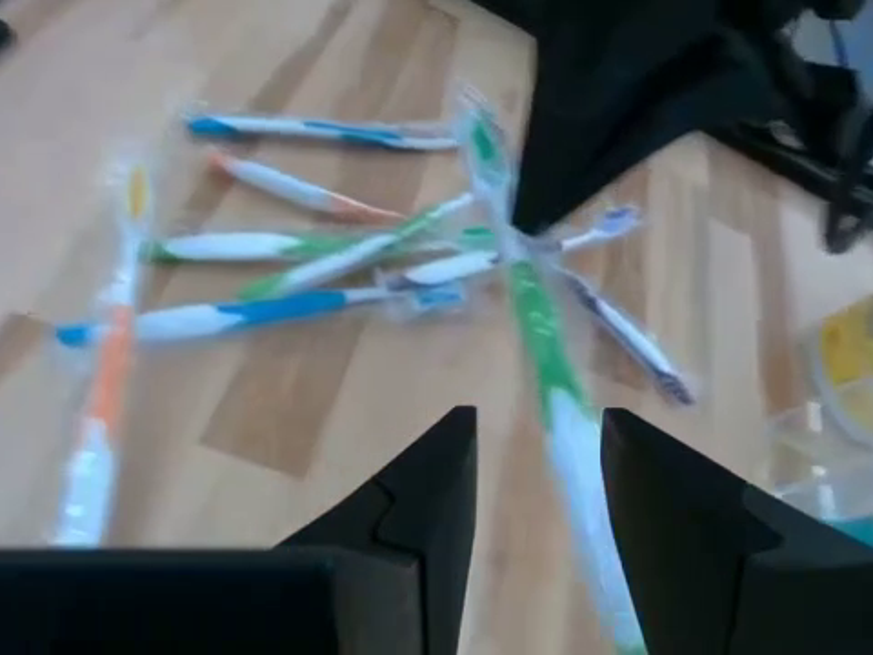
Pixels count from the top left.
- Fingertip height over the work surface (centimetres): 17.2
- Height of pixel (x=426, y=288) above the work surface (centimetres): 1.7
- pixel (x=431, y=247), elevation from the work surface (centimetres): 1.5
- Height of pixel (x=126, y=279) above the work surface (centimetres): 1.6
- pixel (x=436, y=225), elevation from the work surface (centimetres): 2.0
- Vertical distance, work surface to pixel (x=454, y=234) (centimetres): 2.0
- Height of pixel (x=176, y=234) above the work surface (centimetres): 0.0
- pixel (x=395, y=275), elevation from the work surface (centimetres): 1.6
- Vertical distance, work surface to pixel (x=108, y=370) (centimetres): 1.5
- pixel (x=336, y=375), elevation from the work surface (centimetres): 0.0
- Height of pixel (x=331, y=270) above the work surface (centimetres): 1.8
